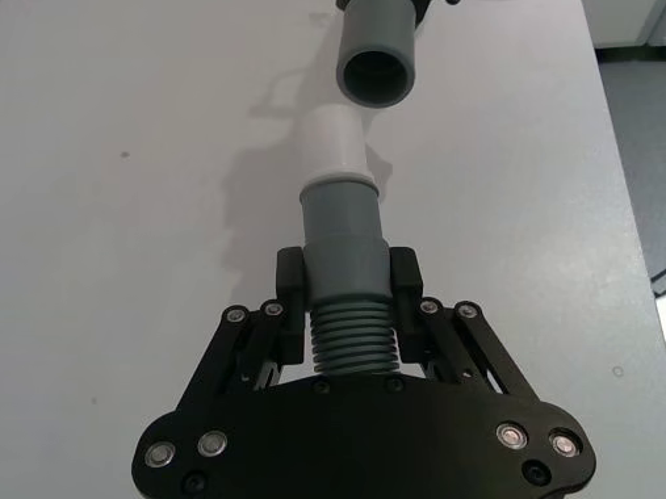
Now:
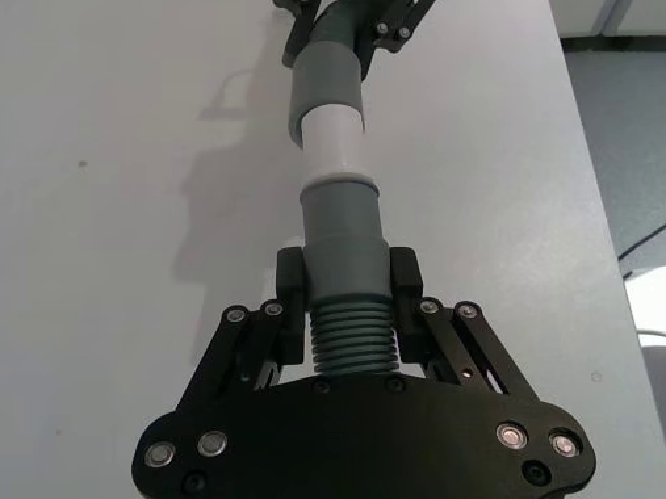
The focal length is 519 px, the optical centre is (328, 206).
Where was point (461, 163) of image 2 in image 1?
[489, 167]
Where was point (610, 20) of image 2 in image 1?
[656, 29]
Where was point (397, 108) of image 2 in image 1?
[428, 114]
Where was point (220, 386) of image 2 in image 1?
on the gripper
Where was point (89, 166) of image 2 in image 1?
[139, 164]
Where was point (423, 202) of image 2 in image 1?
[451, 204]
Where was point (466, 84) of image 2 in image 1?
[497, 92]
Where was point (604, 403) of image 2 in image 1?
[625, 402]
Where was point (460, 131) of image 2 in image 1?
[489, 137]
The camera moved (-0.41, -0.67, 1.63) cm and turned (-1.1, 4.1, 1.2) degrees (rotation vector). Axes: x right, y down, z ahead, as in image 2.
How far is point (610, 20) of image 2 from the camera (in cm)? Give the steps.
In image 1: (656, 29)
Lens distortion: small
Corrected for the turn = (656, 29) rotated by (1.1, -4.1, -1.2) degrees = (604, 19)
Parallax in x = 604 - 610 = -6 px, too small to triangulate
Depth by eye ~ 137.2 cm
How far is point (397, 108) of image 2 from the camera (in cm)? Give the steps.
In image 1: (428, 114)
Lens distortion: small
Corrected for the turn = (428, 114) rotated by (1.1, -4.1, -1.2) degrees = (388, 103)
Parallax in x = 388 - 397 = -9 px, too small to triangulate
Depth by eye ~ 36.0 cm
